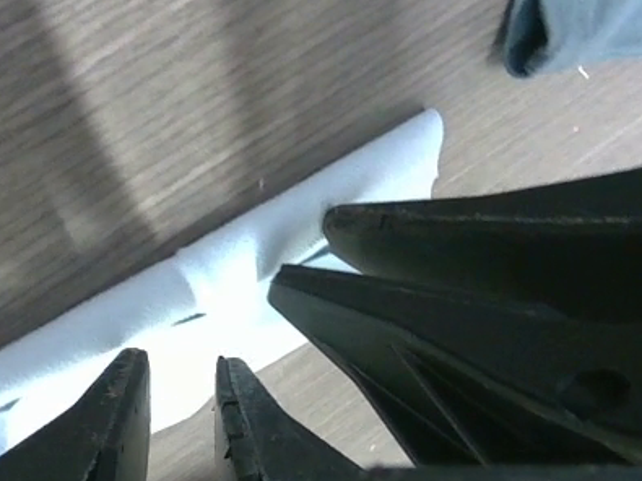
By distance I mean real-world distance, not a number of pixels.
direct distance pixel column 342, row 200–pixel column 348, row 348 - 0.040 meters.
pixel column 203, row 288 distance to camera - 0.158 meters.
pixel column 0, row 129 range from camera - 0.114 meters.
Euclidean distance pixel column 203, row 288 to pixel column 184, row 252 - 0.009 meters.
